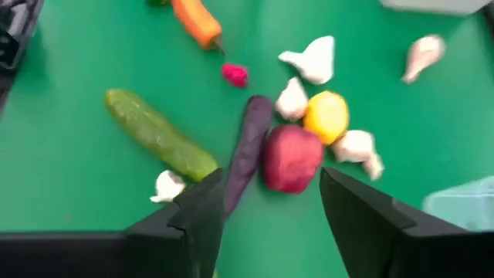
Input: If you crop this photo a little at a time from the bottom edge, which of the garlic bulb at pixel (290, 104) or the fruit at pixel (294, 150) gets cut off first?
Output: the fruit
Input: After mirroring the image left-to-right, is the lemon on the right or left side?
Output: left
Input: If the camera pans right, will the lemon drift toward the middle of the frame?
Output: yes
